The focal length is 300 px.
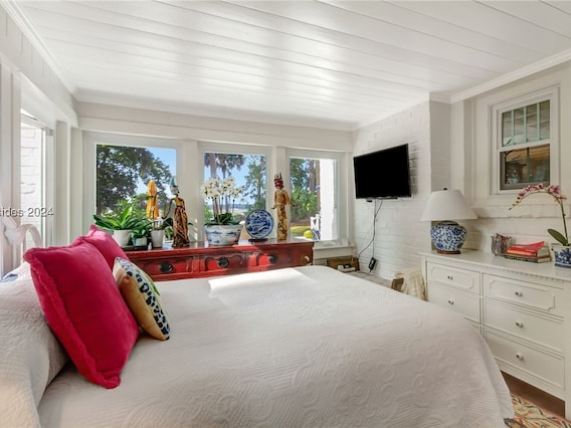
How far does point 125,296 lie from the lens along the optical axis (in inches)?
43.8

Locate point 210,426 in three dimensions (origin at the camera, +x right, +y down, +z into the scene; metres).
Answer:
(-0.19, 0.54, 0.78)

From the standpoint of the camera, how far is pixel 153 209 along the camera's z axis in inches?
102

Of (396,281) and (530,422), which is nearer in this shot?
(530,422)

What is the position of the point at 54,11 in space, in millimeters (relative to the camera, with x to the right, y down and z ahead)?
(-1125, -990, 1523)

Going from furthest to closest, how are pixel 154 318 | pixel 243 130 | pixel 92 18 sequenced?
pixel 243 130 → pixel 92 18 → pixel 154 318

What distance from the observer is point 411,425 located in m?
0.99

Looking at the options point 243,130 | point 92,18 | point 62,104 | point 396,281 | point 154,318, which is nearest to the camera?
point 154,318

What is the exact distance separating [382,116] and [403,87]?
0.66 m

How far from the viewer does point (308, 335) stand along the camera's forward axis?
1.08m

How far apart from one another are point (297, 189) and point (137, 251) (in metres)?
1.83

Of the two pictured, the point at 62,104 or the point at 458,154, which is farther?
the point at 458,154

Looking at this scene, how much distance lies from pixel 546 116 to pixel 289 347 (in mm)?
2610

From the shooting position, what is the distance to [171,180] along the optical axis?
2.83 meters

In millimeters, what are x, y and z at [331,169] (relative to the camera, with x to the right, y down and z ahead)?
(570, -554, 3731)

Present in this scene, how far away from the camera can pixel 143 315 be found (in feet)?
3.59

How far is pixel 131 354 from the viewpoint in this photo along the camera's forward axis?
986 mm

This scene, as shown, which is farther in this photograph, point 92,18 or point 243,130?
point 243,130

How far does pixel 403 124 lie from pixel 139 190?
8.56 ft

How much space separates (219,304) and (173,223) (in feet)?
4.54

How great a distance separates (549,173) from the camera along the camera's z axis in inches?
87.3

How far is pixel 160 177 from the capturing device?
296cm

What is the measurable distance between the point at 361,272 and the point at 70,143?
3.09 metres
